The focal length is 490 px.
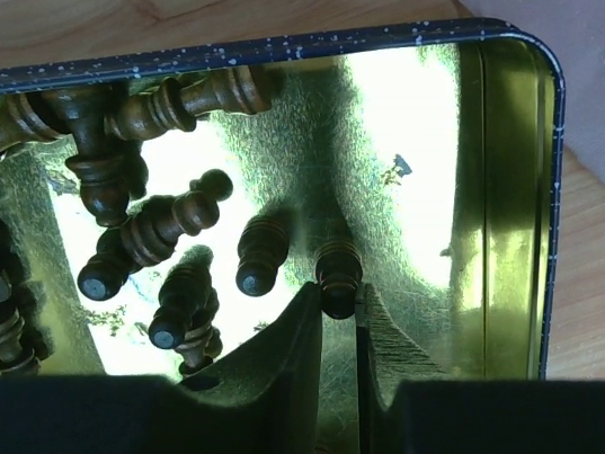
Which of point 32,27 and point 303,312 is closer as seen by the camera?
point 303,312

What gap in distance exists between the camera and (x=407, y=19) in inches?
5.34

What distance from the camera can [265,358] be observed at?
0.289ft

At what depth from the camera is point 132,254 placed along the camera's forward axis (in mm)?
146

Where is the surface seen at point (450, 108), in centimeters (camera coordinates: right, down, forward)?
(4.4, -3.5, 14.0)

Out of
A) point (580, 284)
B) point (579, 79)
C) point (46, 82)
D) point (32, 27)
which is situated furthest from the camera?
point (580, 284)

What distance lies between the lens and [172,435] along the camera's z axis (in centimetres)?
4.1

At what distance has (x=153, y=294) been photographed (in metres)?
0.170

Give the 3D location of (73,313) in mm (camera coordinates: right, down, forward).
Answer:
(-77, 30, 174)

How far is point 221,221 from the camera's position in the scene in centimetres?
15.8

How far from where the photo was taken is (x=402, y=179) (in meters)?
0.150

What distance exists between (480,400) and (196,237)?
5.44 inches

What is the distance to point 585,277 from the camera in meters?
0.166

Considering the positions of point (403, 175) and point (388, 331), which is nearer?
point (388, 331)

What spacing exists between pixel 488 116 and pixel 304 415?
9.9cm

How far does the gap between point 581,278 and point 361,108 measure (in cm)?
10.3

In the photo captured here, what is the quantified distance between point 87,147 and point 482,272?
0.418 ft

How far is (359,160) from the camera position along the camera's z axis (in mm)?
149

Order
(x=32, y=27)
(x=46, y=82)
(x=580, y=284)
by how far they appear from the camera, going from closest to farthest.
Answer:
(x=46, y=82) < (x=32, y=27) < (x=580, y=284)

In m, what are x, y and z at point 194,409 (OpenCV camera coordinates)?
(-0.009, 0.016, 0.043)

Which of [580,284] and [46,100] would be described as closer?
[46,100]

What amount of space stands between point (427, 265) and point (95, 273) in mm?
102

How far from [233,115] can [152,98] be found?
23 millimetres
